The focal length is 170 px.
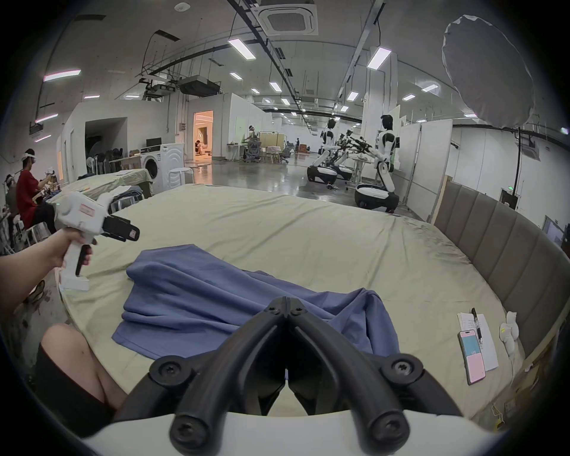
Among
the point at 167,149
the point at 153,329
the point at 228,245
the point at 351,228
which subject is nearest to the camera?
the point at 153,329

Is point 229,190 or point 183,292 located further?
point 229,190

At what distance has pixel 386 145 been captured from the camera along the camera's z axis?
1.935m

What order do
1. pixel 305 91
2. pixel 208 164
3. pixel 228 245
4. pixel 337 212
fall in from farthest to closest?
pixel 305 91
pixel 208 164
pixel 337 212
pixel 228 245

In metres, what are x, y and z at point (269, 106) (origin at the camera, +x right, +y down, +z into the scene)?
(-0.759, -6.099, 7.062)

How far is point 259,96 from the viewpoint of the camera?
268.19 inches

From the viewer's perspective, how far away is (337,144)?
350.2 cm

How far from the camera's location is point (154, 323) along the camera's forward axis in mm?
228

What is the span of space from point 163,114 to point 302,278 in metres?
8.843

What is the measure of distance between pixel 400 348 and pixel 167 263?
0.597 metres

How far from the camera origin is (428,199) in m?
2.100

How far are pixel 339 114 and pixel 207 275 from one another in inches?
368.22

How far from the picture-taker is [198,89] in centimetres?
467.0

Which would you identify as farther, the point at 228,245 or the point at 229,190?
the point at 229,190

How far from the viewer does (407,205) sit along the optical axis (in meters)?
2.825

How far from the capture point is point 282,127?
292.47 inches

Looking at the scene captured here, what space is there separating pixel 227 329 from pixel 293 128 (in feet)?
28.624

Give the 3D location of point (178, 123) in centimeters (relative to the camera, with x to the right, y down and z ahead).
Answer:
(-477.4, -468.4, 566.3)

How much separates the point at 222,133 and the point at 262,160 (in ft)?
7.325

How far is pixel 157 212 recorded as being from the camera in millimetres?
688

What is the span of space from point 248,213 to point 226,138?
23.675 feet

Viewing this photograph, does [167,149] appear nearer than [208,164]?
Yes

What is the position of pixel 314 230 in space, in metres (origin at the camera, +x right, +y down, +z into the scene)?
(0.121, 0.008, 0.674)
